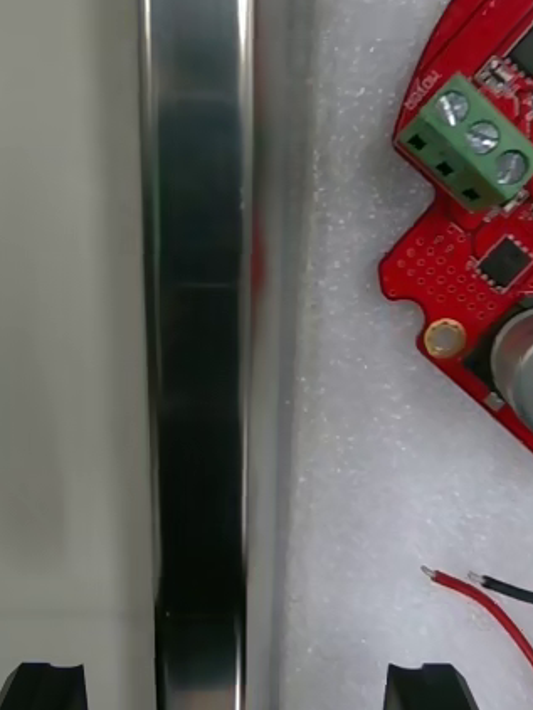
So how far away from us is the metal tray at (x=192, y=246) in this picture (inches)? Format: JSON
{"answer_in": 2.8}
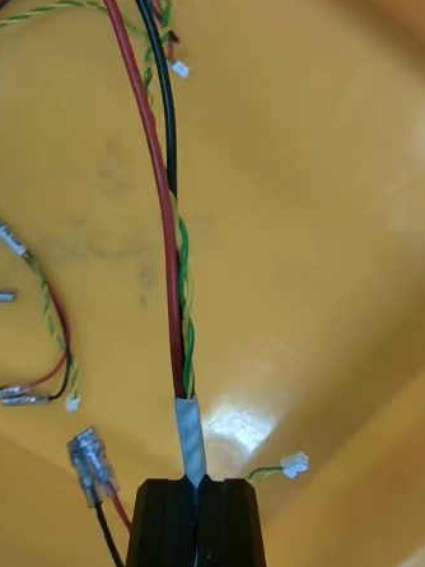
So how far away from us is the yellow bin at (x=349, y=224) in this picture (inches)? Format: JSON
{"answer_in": 8.2}
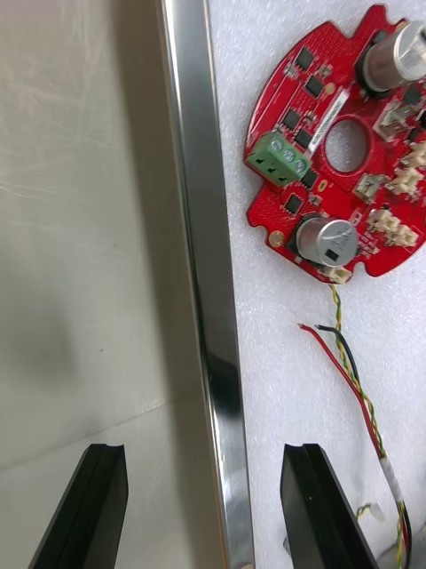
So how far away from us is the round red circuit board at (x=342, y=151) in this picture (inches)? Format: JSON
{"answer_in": 5.7}
